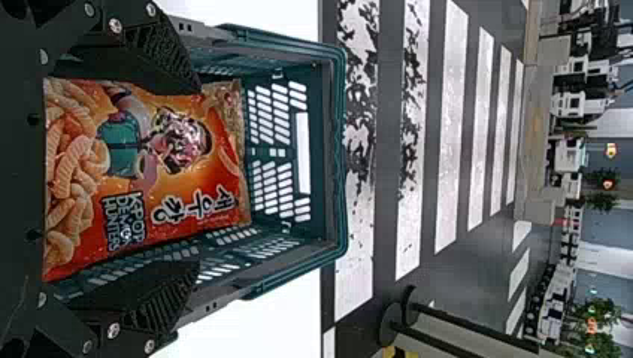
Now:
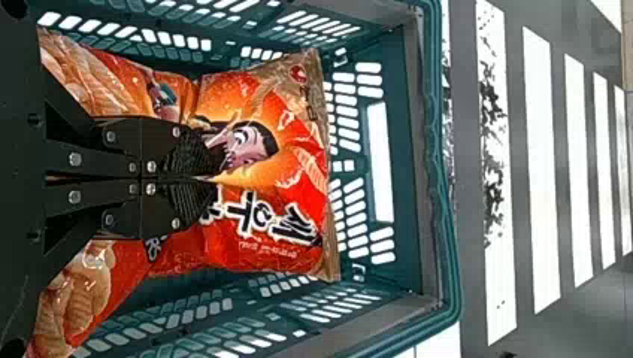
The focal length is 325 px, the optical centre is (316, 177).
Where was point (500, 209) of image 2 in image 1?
[414, 167]
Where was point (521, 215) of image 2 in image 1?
[431, 172]
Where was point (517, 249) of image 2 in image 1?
[425, 201]
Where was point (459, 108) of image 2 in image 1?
[383, 73]
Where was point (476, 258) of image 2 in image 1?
[391, 209]
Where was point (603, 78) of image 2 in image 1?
[509, 51]
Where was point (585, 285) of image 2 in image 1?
[475, 229]
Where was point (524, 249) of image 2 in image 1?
[431, 201]
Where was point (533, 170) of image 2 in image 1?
[444, 132]
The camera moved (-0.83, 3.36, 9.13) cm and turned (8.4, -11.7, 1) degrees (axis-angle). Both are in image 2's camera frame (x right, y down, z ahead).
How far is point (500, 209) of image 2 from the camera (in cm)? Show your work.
Match in image 1: (414, 167)
Lens distortion: small
Without the rotation = (414, 167) rotated by (-8.4, 11.7, -1) degrees = (494, 214)
Shift in x = 494 - 500 = -6 px, too small to triangulate
Depth ≈ 217.9 cm
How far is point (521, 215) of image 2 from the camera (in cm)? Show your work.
Match in image 1: (431, 172)
Lens distortion: small
Without the rotation = (431, 172) rotated by (-8.4, 11.7, -1) degrees = (515, 219)
Shift in x = 515 - 521 = -6 px, too small to triangulate
Depth ≈ 237.5 cm
